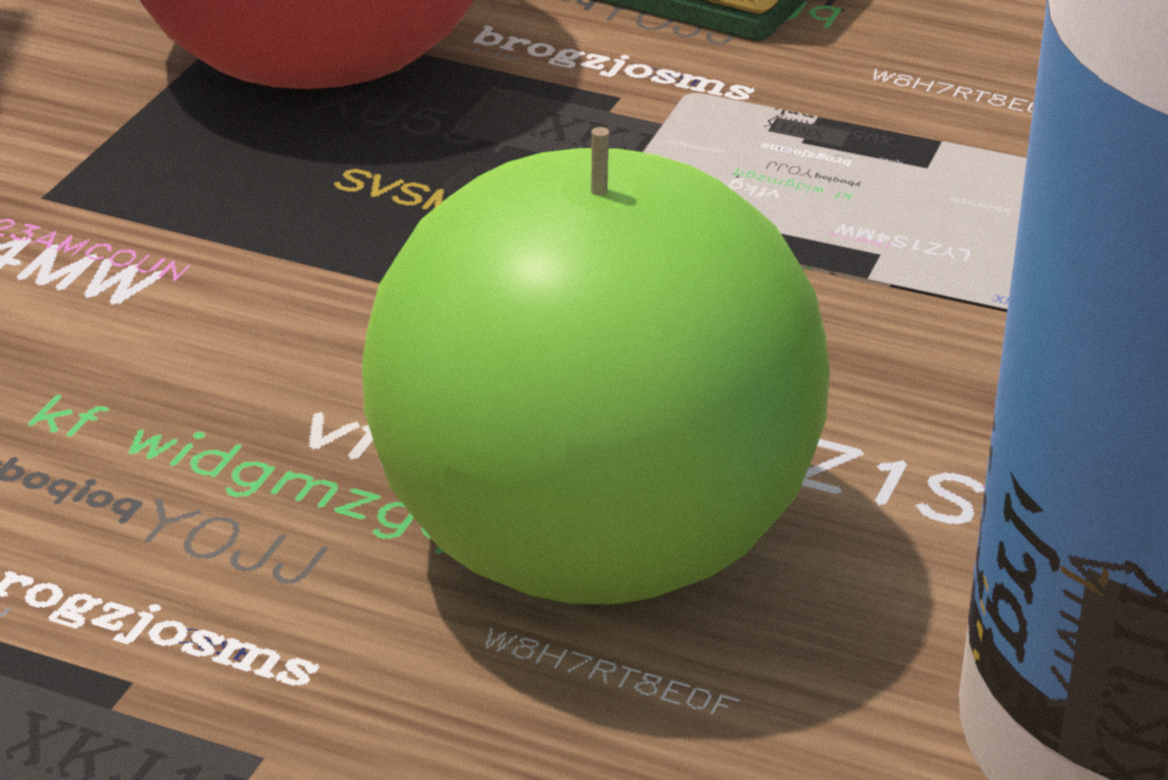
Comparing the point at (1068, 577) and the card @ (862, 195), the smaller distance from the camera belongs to the point at (1068, 577).
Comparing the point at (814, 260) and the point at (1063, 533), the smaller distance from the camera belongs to the point at (1063, 533).
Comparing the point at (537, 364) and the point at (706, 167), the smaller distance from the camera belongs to the point at (537, 364).
